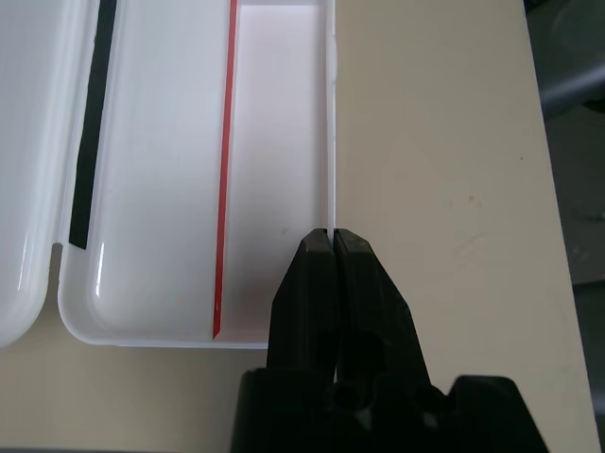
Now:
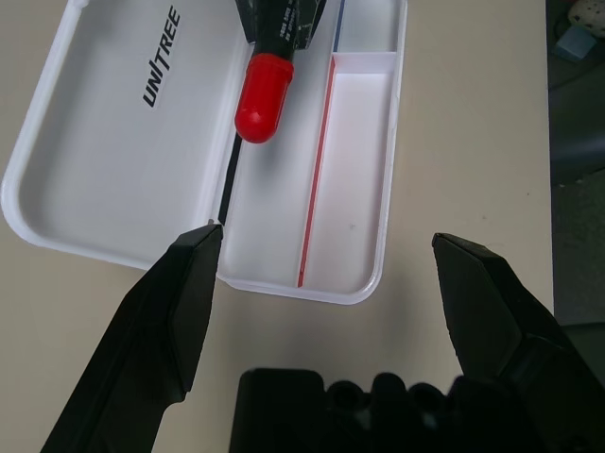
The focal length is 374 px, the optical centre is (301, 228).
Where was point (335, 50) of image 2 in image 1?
out of view
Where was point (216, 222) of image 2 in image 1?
[67, 246]
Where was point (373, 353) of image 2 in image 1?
hidden
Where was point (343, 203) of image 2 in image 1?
[271, 197]
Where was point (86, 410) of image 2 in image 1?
on the gripper
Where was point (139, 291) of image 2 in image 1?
on the gripper
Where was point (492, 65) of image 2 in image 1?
out of view
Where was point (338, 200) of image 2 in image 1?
[263, 193]
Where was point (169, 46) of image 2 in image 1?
out of view
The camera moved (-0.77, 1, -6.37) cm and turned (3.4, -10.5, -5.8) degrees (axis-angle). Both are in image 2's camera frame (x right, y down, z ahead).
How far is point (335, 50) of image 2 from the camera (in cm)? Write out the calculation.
Match in image 1: out of view, so can't triangulate
Depth: about 22.0 cm
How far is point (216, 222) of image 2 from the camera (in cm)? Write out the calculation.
Match in image 1: (67, 246)
Lens distortion: small
With the camera's turn undone = (67, 246) rotated by (-3.4, 10.5, 5.8) degrees = (151, 247)
Parallax in x = 151 - 216 = -65 px
Pixels from centre = 151 - 301 = -150 px
Depth = (focal length * move right - pixels from centre * move ahead) / parallax = (374 * (-0.77) - (-150) * (-6.37)) / (-65) = (-287.98 - 955.5) / (-65) = -1243.48 / (-65) = 19.1 cm
